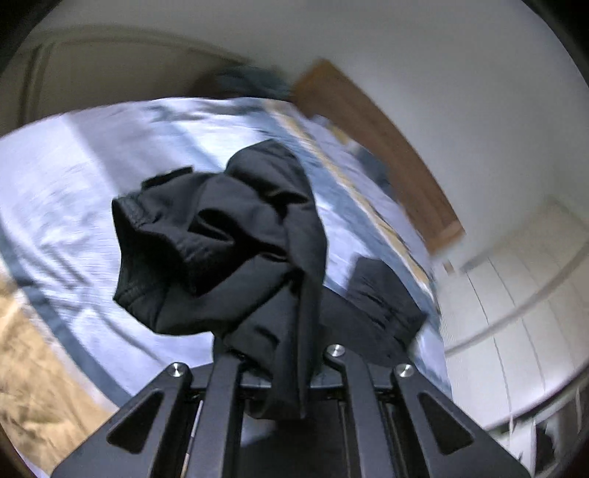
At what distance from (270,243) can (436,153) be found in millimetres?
1959

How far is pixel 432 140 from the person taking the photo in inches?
55.02

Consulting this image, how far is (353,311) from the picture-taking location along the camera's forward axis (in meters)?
0.452

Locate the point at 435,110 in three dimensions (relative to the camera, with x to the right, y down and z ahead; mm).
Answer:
(1136, -1078, 1264)

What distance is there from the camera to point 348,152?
1.379 meters

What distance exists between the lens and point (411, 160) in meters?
1.505

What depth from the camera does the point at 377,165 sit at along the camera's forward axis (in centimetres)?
152.4

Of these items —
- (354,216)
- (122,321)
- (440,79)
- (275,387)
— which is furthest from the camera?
(440,79)

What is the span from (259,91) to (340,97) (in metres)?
0.606

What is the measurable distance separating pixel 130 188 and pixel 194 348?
253 mm

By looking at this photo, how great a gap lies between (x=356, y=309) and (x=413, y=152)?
1.557 meters

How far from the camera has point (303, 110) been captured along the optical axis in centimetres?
148.1

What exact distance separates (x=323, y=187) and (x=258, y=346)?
862 mm

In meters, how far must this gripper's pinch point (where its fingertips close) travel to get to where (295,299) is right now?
0.049

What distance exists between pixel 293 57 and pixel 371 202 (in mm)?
1286

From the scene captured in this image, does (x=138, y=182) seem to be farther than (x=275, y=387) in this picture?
Yes

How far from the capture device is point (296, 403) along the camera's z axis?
0.216ft

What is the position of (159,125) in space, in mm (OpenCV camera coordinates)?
(-294, -276, 394)

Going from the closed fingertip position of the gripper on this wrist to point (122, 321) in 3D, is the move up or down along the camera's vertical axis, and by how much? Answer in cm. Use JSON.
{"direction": "down", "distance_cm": 4.7}

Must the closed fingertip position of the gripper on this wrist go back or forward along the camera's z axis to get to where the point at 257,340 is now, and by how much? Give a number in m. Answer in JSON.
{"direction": "back", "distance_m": 0.057}

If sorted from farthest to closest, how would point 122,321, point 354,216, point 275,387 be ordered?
point 354,216 → point 122,321 → point 275,387

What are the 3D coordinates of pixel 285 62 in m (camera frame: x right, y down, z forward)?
(-0.038, -1.448, 1.332)

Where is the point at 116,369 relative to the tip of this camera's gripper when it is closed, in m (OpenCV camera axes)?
(-0.181, 0.092, 0.027)

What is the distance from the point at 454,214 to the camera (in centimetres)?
161.5

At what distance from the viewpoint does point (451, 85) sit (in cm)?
109.8

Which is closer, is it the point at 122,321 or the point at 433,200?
the point at 122,321

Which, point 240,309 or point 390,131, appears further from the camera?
point 390,131
